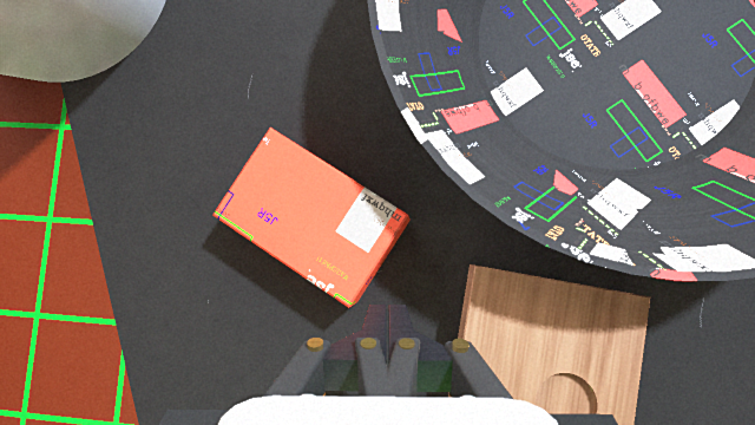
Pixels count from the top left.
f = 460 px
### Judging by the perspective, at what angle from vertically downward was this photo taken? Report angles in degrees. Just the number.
8

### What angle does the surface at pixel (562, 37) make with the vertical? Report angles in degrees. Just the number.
90

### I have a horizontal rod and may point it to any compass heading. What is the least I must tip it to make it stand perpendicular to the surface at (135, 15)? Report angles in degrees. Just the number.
13

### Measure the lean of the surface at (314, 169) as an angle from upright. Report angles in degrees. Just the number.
90

